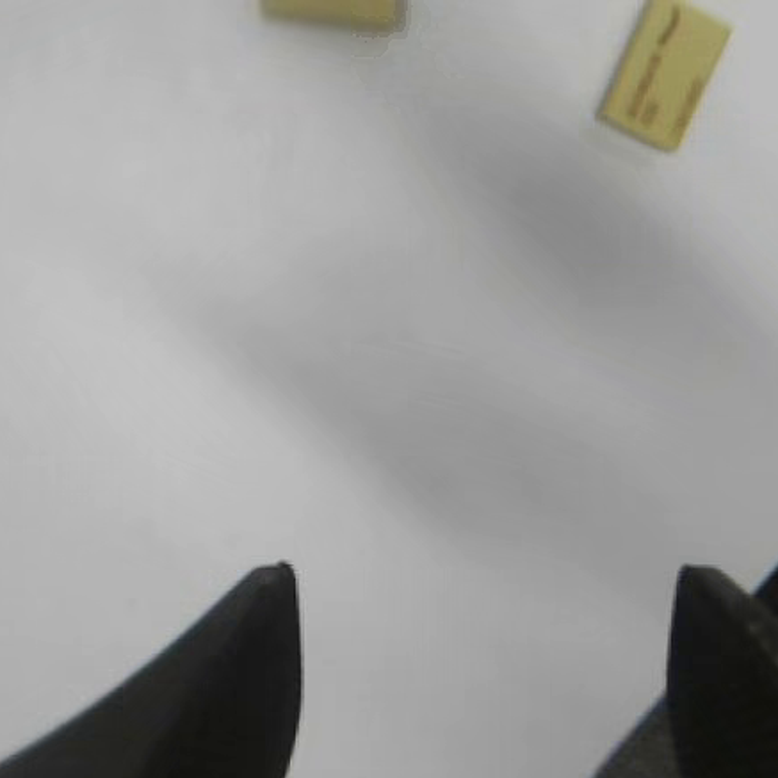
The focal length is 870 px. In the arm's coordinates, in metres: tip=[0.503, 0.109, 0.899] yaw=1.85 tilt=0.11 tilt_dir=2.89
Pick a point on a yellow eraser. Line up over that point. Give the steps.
Yellow eraser: pixel (675, 45)
Going straight down, the gripper lands at: (450, 395)
Gap right in the image ~ 0.054 m
Gap up in the image ~ 0.088 m
Image right, in the arm's axes = (cos(yaw), sin(yaw)) = (cos(1.85), sin(1.85)) = (-0.276, 0.961)
Image up, in the arm's axes = (-sin(yaw), cos(yaw)) = (-0.961, -0.276)
Move = gap right * image right + gap up * image up = 0.054 * (-0.276, 0.961) + 0.088 * (-0.961, -0.276) = (-0.099, 0.028) m
New position = tip + move = (0.503, 0.109) + (-0.099, 0.028) = (0.404, 0.137) m
Length of the move = sqrt((-0.099)**2 + 0.028**2) = 0.103 m
Lined up to begin with (within 0.02 m)? 0.103 >= 0.02, so no
